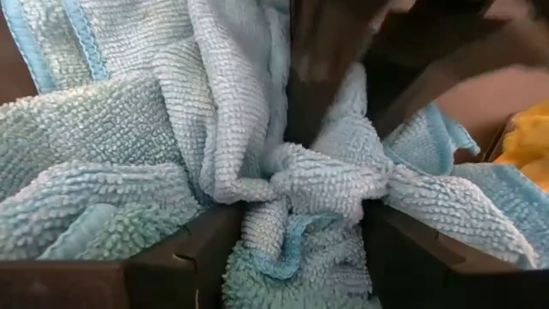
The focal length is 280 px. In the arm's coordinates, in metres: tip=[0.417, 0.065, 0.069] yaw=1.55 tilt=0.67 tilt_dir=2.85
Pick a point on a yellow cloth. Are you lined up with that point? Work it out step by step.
Yellow cloth: at (525, 154)
Spot straight below the gripper: (302, 204)
Gap right in the picture ≈ 0.217 m
Gap up in the picture ≈ 0.055 m
Picture right, in the arm's axes = (cos(yaw), sin(yaw)) = (cos(1.55), sin(1.55)) = (0.021, 1.000)
Picture up, in the arm's axes = (-sin(yaw), cos(yaw)) = (-1.000, 0.021)
Move = gap right × picture right + gap up × picture up = 0.217 × (0.021, 1.000) + 0.055 × (-1.000, 0.021) = (-0.050, 0.218) m
Goal = tip + move = (0.417, 0.065) + (-0.050, 0.218) = (0.367, 0.283) m
Length of the move = √((-0.050)² + 0.218²) = 0.224 m
Lined up (within 0.02 m)? 0.224 ≥ 0.02, so no
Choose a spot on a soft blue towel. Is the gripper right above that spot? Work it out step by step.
Soft blue towel: at (153, 145)
Spot straight below the gripper: (302, 204)
Gap right in the picture ≈ -0.057 m
Gap up in the picture ≈ 0.020 m
Picture right, in the arm's axes = (cos(yaw), sin(yaw)) = (cos(1.55), sin(1.55)) = (0.021, 1.000)
Picture up, in the arm's axes = (-sin(yaw), cos(yaw)) = (-1.000, 0.021)
Move = gap right × picture right + gap up × picture up = -0.057 × (0.021, 1.000) + 0.020 × (-1.000, 0.021) = (-0.021, -0.057) m
Goal = tip + move = (0.417, 0.065) + (-0.021, -0.057) = (0.396, 0.008) m
Length of the move = √((-0.021)² + (-0.057)²) = 0.061 m
Lined up (within 0.02 m)? 0.061 ≥ 0.02, so no
